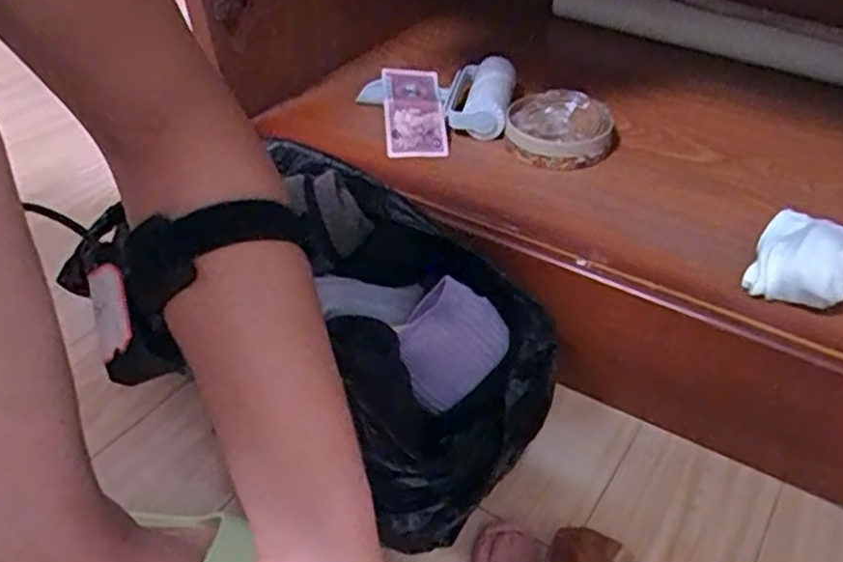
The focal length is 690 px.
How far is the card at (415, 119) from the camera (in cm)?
69.4
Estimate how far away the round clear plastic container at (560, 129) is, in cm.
68.5
